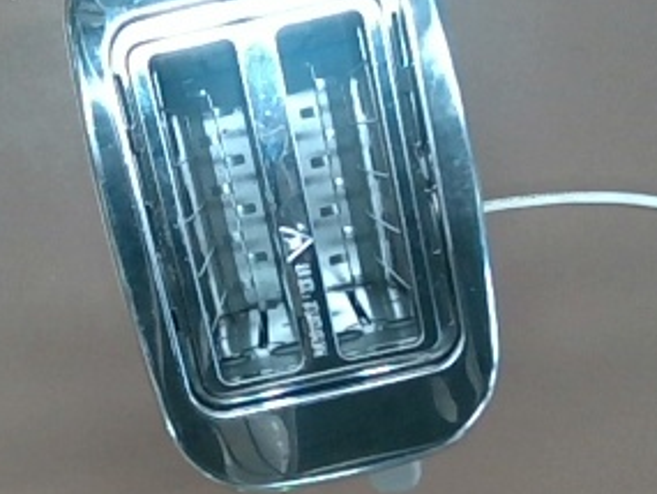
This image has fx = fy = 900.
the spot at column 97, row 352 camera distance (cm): 55.2
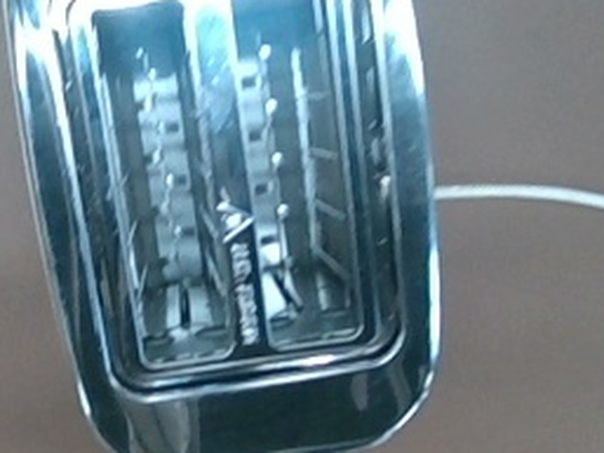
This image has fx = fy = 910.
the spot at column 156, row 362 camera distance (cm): 36.3
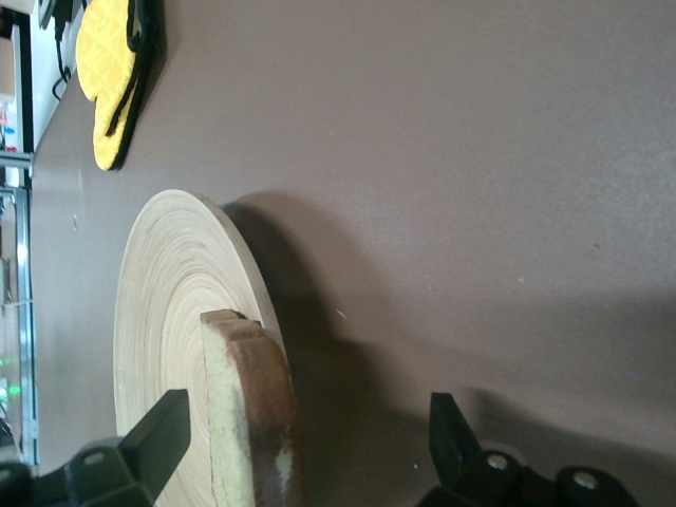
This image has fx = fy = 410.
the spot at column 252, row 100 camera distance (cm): 28.1
